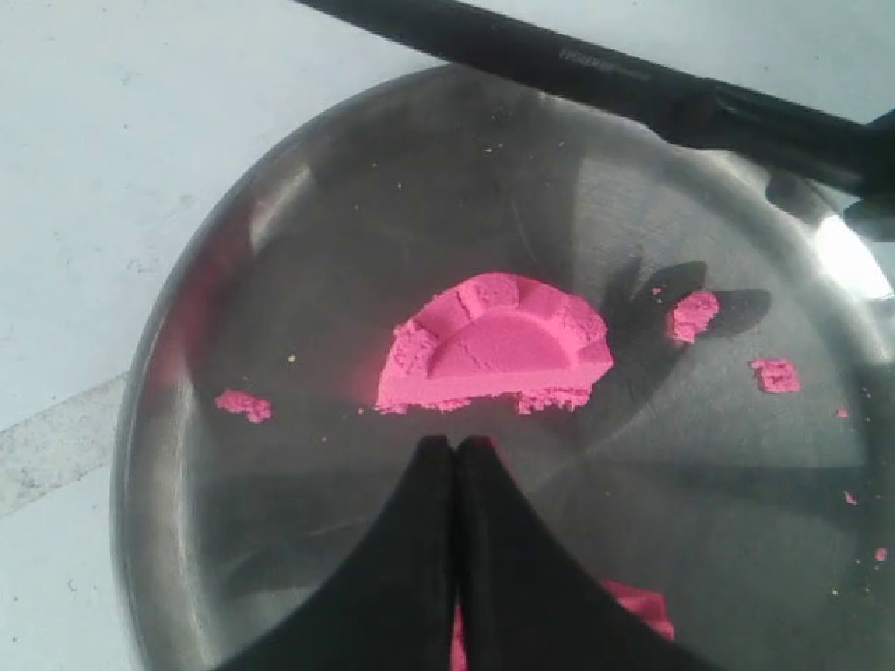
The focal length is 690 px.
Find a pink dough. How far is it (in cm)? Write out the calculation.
Pixel: (501, 334)
Endpoints: (394, 342), (606, 344)
Apparent span = sqrt((606 - 394)^2 + (344 - 342)^2) = 212 px
Actual span ≈ 6.1 cm
Distance = focal length * actual span / apparent span = 690 * 6.1 / 212 = 19.9 cm
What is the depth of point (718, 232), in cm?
24.8
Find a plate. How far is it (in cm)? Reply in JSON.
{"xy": [691, 485], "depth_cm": 22.1}
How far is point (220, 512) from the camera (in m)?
0.19
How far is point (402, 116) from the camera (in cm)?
22.2
